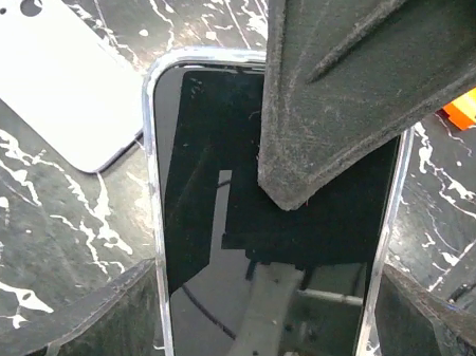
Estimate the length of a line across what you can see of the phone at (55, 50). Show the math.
Real size ~ 7.8 cm
Edge pixels: (6, 103), (83, 22)
Size in the image = sqrt((83 - 6)**2 + (103 - 22)**2) = 112 px
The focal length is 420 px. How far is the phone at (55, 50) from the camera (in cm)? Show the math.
Depth = focal length * real size / size in the image = 420 * 7.8 / 112 = 29.2 cm
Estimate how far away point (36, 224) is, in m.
0.280
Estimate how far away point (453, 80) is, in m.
0.090
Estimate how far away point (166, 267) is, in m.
0.138
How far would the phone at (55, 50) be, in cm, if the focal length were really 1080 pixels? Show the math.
Depth = focal length * real size / size in the image = 1080 * 7.8 / 112 = 75.2 cm
